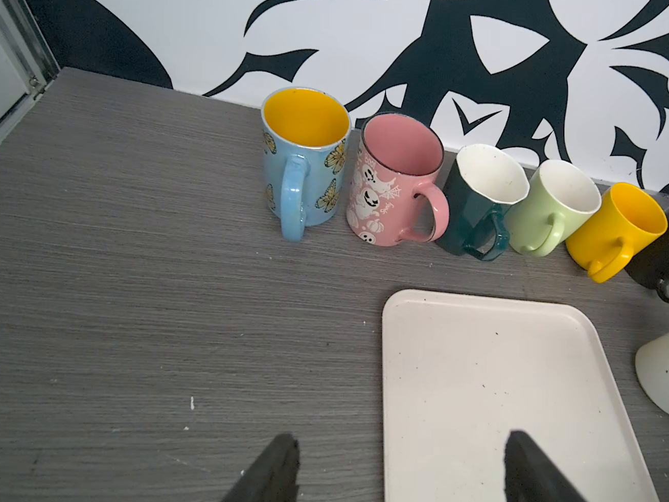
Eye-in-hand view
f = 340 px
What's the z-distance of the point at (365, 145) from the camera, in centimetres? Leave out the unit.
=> 32.7
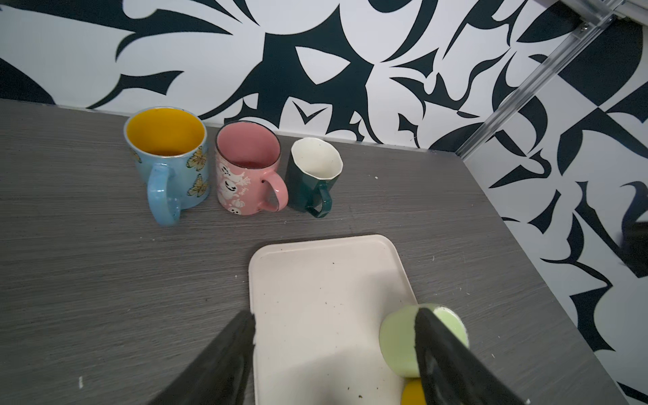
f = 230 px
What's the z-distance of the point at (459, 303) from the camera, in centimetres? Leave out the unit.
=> 43.7
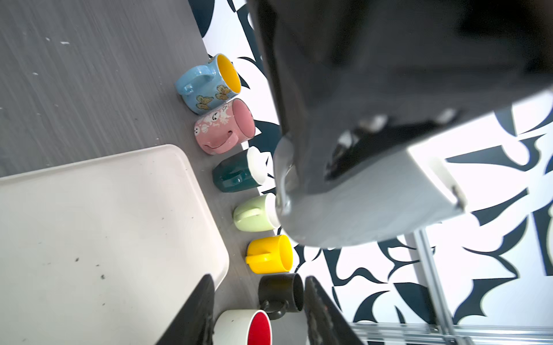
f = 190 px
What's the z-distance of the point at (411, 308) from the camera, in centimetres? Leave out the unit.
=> 61.3
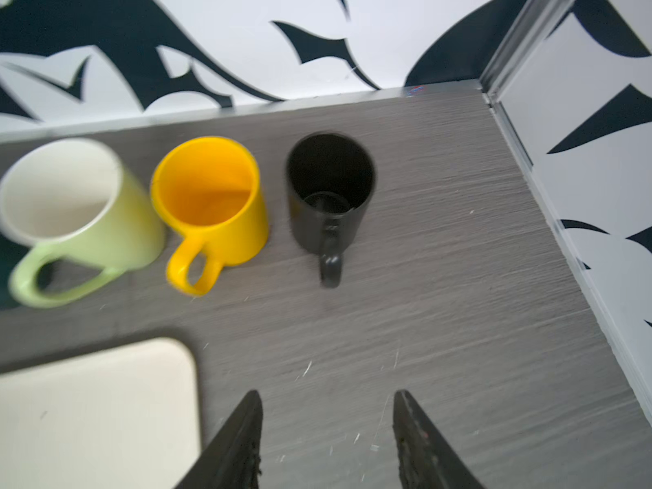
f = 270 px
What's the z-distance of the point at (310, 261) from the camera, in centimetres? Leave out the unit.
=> 30.8
